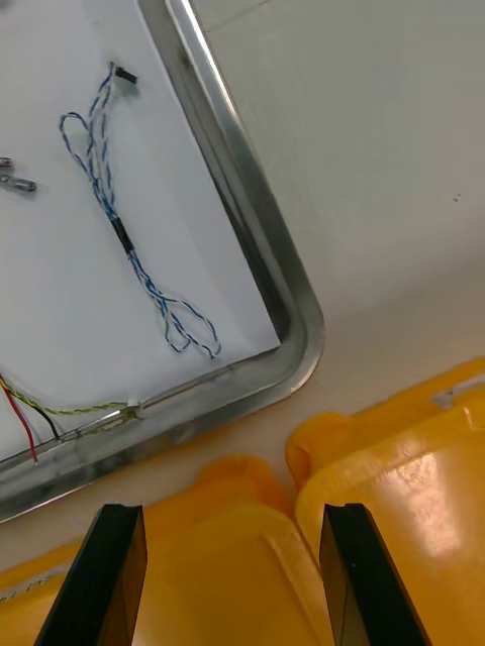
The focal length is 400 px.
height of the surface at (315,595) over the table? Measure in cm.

6.8

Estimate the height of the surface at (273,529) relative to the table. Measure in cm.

6.8

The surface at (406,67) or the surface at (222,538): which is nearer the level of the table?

surface at (406,67)

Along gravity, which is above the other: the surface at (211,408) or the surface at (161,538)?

surface at (161,538)

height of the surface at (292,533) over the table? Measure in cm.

6.8

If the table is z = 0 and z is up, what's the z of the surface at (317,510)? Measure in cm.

6.8

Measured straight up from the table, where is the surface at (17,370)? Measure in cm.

0.0

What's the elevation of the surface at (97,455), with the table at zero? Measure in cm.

2.4

